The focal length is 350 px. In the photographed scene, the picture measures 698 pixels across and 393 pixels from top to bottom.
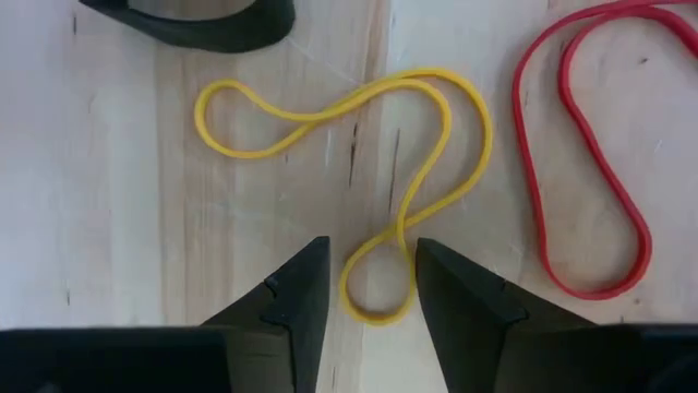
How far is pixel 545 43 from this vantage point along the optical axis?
104mm

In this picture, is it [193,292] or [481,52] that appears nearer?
[481,52]

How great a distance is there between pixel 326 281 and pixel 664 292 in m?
0.106

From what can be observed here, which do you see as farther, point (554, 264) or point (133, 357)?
point (554, 264)

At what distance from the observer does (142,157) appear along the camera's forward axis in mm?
124

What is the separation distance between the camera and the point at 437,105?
0.362 feet

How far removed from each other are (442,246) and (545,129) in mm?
49

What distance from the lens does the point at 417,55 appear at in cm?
10.9

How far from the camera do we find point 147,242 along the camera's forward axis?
0.130 m

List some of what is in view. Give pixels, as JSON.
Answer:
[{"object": "yellow band", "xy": [445, 118]}]

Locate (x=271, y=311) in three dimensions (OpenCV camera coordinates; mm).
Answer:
(-13, 21, 62)

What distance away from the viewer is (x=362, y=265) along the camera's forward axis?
120 mm

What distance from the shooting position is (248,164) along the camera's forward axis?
0.395 feet

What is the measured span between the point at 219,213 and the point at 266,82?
0.156 feet

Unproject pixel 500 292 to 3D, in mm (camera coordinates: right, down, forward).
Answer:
(31, 19, 71)

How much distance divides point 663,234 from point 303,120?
116mm

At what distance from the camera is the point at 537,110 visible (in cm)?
10.7
